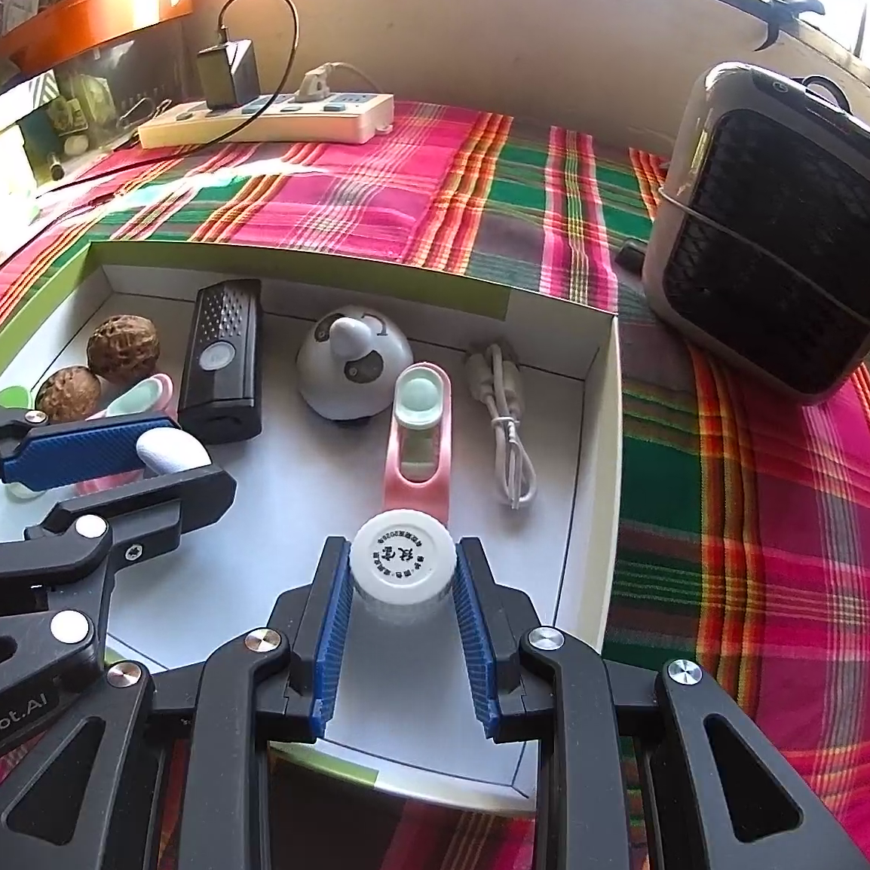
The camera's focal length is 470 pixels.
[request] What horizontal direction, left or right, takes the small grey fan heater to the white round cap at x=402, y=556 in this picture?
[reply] left
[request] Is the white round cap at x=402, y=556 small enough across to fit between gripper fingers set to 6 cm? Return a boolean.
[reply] true
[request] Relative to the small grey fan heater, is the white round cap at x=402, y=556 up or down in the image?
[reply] down
